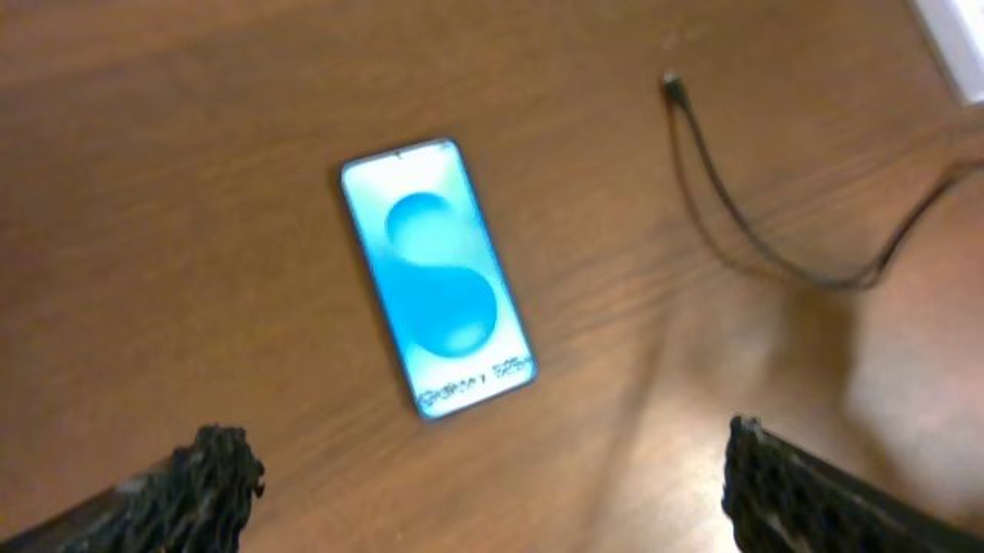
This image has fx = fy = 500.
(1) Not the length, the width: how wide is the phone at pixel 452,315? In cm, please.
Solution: 7.4 cm
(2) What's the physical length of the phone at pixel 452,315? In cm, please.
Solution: 15.9 cm
